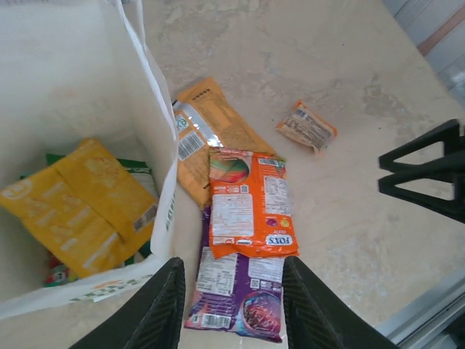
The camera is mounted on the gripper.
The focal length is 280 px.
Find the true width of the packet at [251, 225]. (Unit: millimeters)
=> Looks like 117 mm.
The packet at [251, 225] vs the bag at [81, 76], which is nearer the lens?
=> Closer: the bag
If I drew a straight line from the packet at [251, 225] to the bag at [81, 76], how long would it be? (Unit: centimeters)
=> Just about 27.5 cm.
